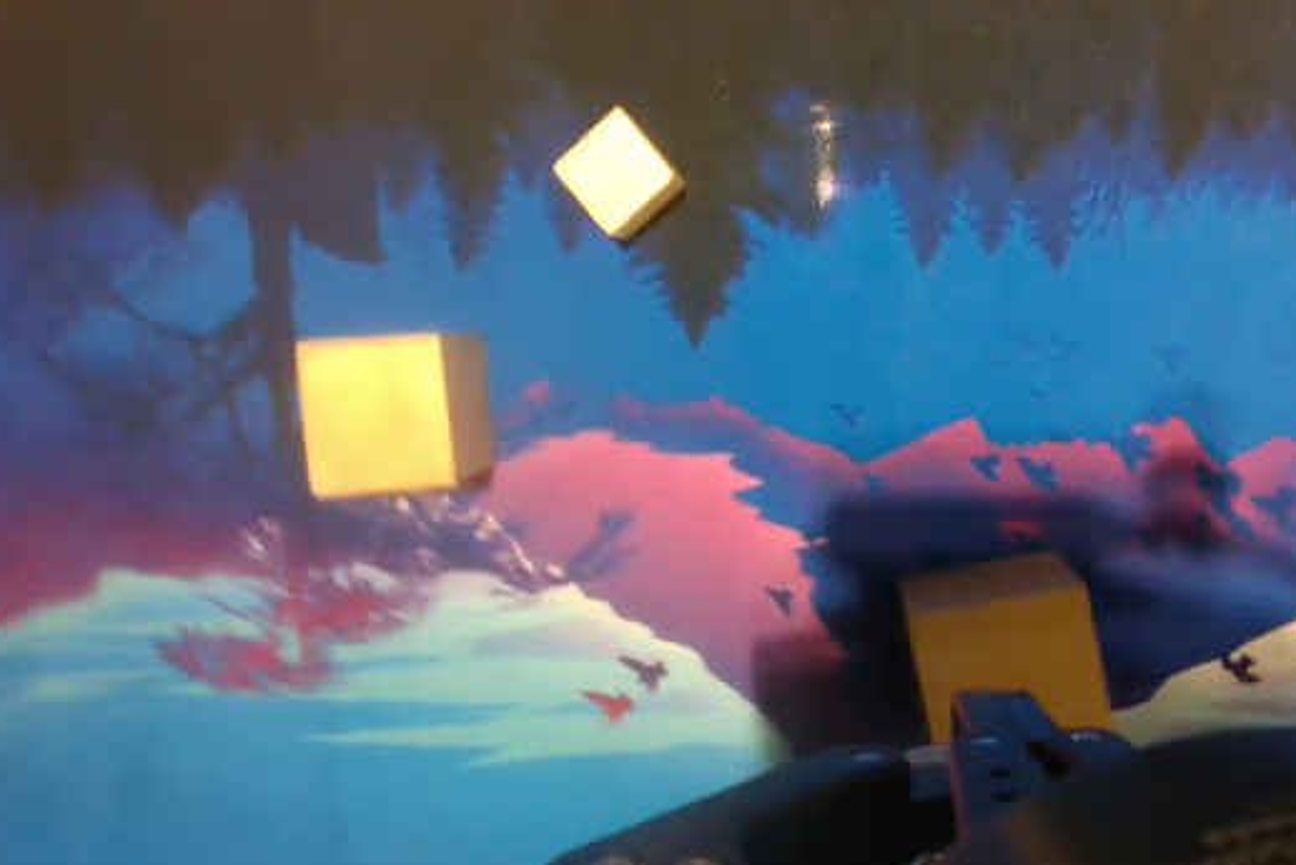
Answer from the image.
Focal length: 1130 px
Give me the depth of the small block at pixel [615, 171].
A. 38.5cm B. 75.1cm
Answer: A. 38.5cm
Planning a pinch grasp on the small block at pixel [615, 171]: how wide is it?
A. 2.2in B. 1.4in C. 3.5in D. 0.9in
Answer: B. 1.4in
